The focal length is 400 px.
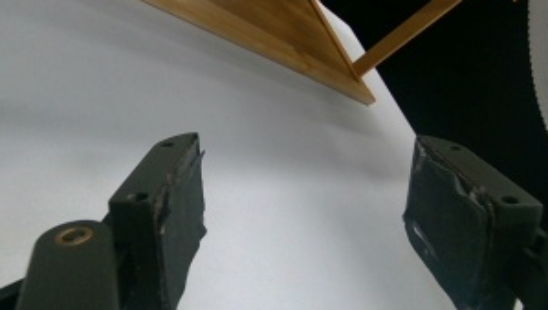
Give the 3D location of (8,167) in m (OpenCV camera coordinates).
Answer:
(-0.080, 0.004, 0.120)

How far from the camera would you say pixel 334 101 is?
0.396 m

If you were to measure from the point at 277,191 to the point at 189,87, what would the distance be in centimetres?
7.5

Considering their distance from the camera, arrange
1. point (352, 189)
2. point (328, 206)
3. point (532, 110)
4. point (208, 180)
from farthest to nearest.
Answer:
1. point (532, 110)
2. point (352, 189)
3. point (328, 206)
4. point (208, 180)

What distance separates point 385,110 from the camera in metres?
0.546

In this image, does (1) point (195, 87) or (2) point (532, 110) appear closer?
(1) point (195, 87)

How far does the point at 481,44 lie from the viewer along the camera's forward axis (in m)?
1.218

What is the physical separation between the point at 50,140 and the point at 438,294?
1.015 ft

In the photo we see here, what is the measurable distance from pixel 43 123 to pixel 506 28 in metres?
1.351

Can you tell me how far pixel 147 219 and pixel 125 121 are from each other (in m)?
0.105

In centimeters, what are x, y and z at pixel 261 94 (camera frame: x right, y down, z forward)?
(-0.9, -4.2, 27.9)

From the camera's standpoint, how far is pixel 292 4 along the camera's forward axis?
46.2 centimetres

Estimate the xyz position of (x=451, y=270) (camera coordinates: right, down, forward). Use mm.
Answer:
(42, 27, 91)

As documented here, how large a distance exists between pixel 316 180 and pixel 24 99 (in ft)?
0.587

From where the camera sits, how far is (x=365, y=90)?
0.474 m

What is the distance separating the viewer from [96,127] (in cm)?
15.4

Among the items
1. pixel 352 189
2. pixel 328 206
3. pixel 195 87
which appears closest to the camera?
pixel 195 87

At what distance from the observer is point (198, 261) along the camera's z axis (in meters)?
0.155

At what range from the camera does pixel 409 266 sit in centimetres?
31.0

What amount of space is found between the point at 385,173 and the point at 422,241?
30.1 cm

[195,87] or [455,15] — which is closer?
[195,87]

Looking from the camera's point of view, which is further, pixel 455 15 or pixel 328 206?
pixel 455 15

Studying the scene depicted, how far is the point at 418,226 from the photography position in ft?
0.351
